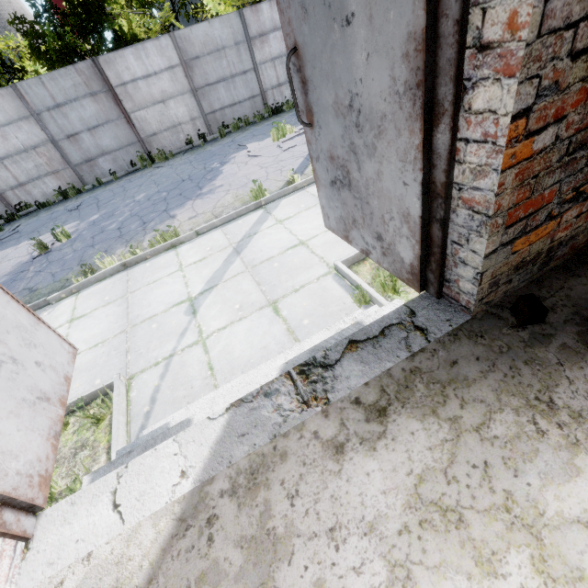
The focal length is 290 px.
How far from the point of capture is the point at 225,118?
43.9ft

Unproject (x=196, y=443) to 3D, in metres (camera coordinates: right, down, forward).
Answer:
(-0.49, 0.75, 1.47)

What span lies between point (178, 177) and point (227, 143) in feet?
10.1

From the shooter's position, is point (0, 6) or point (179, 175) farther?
point (0, 6)

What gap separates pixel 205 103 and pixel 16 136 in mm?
7125

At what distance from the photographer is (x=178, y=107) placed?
12.4 metres

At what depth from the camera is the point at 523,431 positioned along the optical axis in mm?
1150

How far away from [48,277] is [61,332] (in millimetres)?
2635

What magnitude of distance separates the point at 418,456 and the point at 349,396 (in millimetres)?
376

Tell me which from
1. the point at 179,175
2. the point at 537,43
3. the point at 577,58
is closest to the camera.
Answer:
the point at 537,43

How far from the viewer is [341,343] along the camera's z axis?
169 centimetres

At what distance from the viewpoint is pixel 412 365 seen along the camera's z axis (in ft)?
4.83

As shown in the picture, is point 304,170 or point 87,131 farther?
point 87,131

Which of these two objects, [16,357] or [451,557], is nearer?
[451,557]

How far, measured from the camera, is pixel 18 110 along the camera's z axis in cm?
1064

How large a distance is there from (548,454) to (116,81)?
1526 cm

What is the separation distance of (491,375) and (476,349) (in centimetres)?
15

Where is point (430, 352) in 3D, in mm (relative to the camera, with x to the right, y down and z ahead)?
(696, 297, 1499)

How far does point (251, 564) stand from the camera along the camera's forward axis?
1069mm

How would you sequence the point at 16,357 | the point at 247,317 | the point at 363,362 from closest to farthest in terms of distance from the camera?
the point at 363,362 < the point at 16,357 < the point at 247,317

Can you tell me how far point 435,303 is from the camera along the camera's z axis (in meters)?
1.72

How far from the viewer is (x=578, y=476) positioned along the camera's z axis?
1014mm

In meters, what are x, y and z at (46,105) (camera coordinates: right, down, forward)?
(-9.09, -6.93, 10.79)
